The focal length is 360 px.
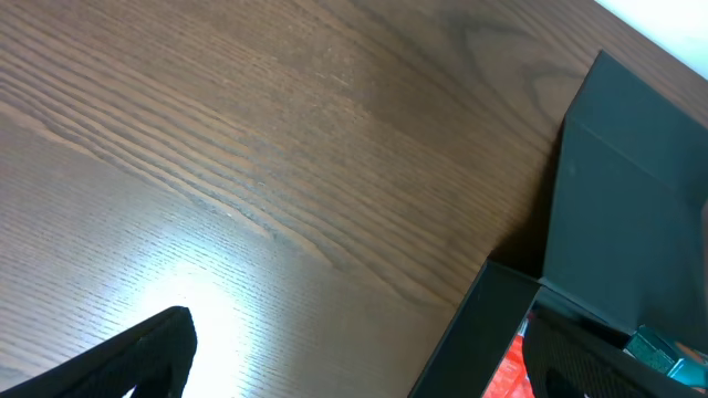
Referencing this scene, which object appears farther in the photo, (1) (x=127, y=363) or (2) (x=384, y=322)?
(2) (x=384, y=322)

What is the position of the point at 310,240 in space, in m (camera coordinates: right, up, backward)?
(-0.043, -0.038, -0.332)

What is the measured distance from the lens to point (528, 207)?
0.365 m

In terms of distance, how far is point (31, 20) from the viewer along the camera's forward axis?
11.13 inches

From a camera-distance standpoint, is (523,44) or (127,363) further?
(523,44)

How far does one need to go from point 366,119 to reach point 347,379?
0.251 meters

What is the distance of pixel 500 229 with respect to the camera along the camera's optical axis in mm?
362

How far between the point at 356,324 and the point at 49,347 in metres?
0.267

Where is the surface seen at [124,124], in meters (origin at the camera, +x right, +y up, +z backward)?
(-0.195, 0.063, -0.299)

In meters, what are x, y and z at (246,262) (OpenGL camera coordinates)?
(-0.100, -0.057, -0.325)

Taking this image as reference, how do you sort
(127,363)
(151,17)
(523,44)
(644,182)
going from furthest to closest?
(644,182)
(523,44)
(151,17)
(127,363)

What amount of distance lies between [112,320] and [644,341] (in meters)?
0.457

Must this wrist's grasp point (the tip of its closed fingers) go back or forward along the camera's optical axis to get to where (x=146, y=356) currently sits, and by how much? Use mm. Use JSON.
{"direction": "back", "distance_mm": 20}

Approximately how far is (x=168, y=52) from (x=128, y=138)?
0.263ft

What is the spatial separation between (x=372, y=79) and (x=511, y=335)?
25.2cm

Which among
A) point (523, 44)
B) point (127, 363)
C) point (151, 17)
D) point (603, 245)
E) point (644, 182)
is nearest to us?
point (127, 363)

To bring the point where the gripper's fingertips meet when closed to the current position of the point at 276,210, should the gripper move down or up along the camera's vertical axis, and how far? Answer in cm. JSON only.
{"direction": "up", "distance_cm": 2.4}

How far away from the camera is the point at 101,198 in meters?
0.301

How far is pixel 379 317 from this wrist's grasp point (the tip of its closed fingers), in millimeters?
268

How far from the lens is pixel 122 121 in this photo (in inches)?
11.77

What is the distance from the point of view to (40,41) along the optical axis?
0.285 m

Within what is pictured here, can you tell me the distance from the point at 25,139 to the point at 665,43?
61.3 centimetres

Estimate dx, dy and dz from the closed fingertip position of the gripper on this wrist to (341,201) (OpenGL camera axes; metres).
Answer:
(-0.013, 0.032, -0.239)

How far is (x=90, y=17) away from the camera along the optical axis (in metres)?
0.289

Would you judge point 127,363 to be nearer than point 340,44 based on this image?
Yes

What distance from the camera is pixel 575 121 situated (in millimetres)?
367

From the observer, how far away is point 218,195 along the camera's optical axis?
0.316 m
